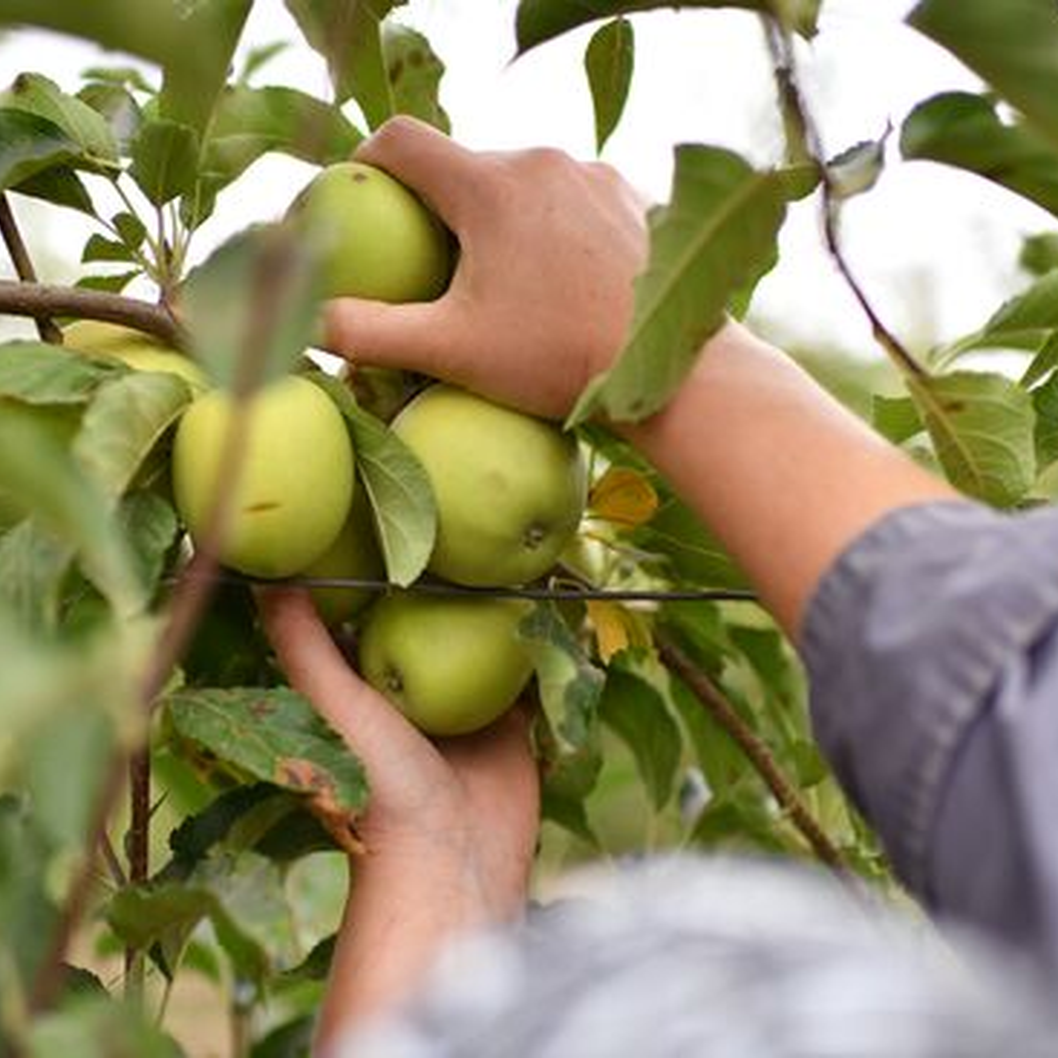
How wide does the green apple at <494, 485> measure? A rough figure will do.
7 cm
